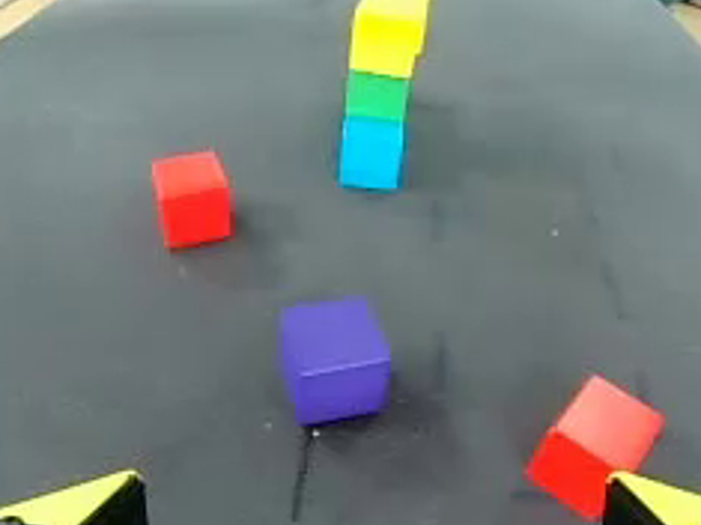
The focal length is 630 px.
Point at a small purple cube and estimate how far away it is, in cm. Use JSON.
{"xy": [335, 356], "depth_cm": 19.7}
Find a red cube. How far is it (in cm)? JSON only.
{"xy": [607, 431], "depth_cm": 18.3}
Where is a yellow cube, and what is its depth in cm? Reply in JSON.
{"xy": [389, 22], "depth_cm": 27.6}
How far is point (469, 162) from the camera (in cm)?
35.0
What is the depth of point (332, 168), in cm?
33.1
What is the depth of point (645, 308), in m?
0.271
